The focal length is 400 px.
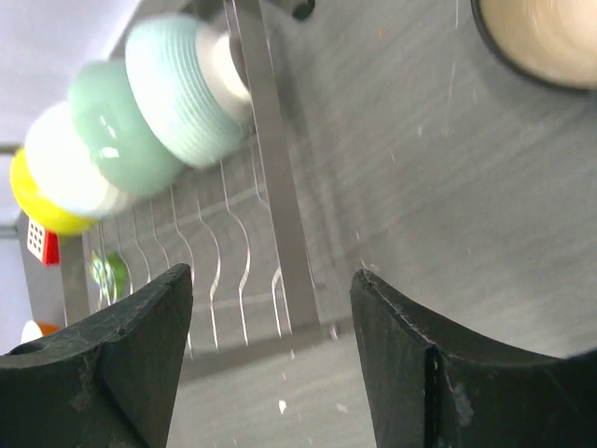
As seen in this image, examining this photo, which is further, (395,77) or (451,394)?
(395,77)

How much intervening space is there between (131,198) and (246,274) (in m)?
0.13

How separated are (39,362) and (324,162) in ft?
0.93

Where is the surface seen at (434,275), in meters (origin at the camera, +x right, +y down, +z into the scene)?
(0.090, 0.034, 0.271)

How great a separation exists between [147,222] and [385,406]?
44.3 cm

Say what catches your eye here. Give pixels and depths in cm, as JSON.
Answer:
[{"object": "dark blue bowl", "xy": [582, 38], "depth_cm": 21.1}]

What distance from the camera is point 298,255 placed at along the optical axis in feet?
0.85

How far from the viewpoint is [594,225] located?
0.22 m

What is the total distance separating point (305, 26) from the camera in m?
0.34

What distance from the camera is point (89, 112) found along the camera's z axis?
0.30 metres

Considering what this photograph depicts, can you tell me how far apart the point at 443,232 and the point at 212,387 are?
0.29 metres

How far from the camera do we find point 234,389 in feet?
1.29

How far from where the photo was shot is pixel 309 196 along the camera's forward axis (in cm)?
33.6

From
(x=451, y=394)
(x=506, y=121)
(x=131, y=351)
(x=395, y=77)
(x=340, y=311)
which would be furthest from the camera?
(x=340, y=311)

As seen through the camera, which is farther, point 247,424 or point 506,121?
point 247,424

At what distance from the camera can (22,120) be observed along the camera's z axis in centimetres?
62.9

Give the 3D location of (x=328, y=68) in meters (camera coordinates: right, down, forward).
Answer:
(0.024, -0.124, 0.324)

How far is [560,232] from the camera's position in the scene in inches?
8.92
